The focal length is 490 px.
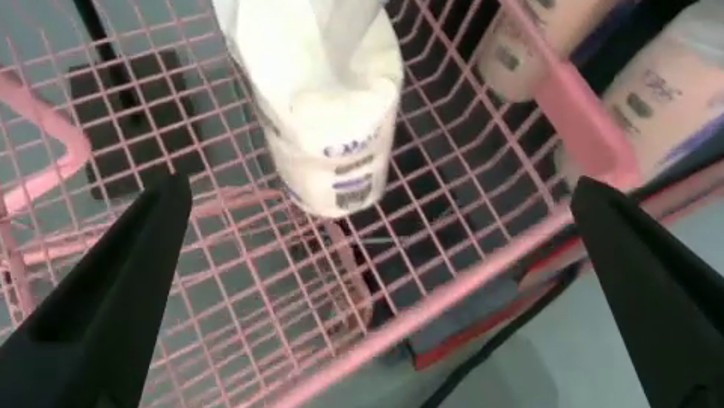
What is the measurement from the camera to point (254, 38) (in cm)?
23.3

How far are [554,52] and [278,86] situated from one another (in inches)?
6.88

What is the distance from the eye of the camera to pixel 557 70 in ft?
0.991

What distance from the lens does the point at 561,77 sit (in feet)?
0.989

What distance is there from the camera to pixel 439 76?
53.1 centimetres

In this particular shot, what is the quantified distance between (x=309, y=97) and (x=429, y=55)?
13.62 inches

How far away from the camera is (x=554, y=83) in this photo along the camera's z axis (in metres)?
0.307

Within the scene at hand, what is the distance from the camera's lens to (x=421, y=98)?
0.524 m

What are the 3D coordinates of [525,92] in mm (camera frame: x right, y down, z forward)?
(171, -116, 527)

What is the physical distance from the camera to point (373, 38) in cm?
23.0

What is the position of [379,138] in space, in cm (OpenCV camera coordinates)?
(0.8, -3.4, 26.0)

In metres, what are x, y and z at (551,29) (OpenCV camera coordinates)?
(0.170, -0.157, 0.453)

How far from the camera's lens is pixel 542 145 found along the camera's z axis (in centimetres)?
51.8

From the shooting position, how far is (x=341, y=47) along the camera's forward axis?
219 mm
